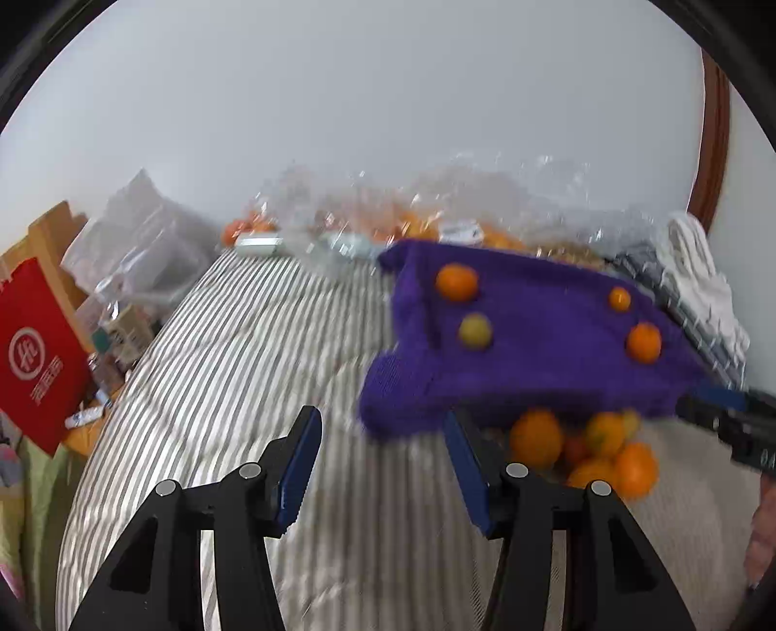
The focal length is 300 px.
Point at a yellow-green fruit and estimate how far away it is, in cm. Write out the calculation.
Location: (476, 330)
Edges: (475, 313), (475, 349)
Size in the image = 349 - 313 = 36 px
Physical size ≈ 2.7 cm
Distance from the camera = focal length · physical size / size in the image = 300 · 2.7 / 36 = 22.5 cm
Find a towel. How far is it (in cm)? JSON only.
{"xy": [533, 340], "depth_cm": 24.5}
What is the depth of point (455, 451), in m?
0.10
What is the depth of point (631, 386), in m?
0.16
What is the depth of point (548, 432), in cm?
14.6
